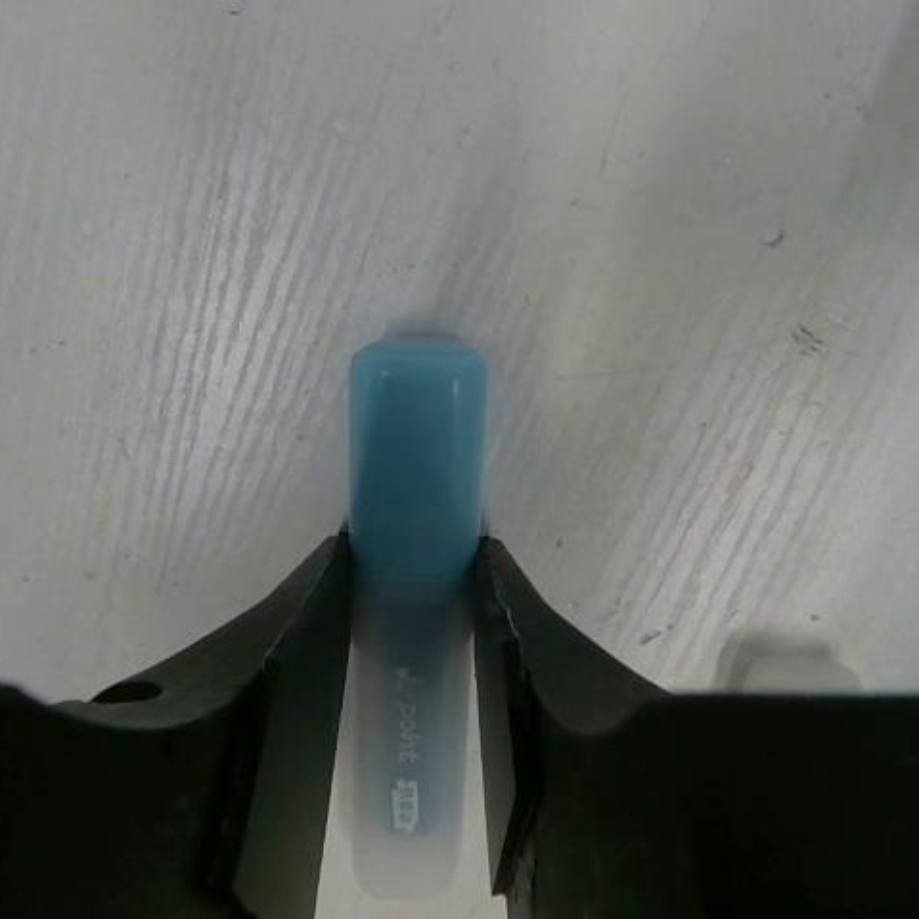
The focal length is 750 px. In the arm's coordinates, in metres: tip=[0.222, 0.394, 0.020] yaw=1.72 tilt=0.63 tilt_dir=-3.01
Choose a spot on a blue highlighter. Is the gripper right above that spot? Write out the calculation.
Blue highlighter: at (418, 391)
Spot straight below the gripper: (414, 554)
Gap right in the picture ≈ 0.001 m
Gap up in the picture ≈ 0.035 m
Picture right, in the arm's axes = (cos(yaw), sin(yaw)) = (cos(1.72), sin(1.72)) = (-0.149, 0.989)
Picture up, in the arm's axes = (-sin(yaw), cos(yaw)) = (-0.989, -0.149)
Move = gap right × picture right + gap up × picture up = 0.001 × (-0.149, 0.989) + 0.035 × (-0.989, -0.149) = (-0.035, -0.004) m
New position = tip + move = (0.222, 0.394) + (-0.035, -0.004) = (0.187, 0.390) m
Distance to move = √((-0.035)² + (-0.004)²) = 0.035 m
Lined up (within 0.02 m)? 0.035 ≥ 0.02, so no
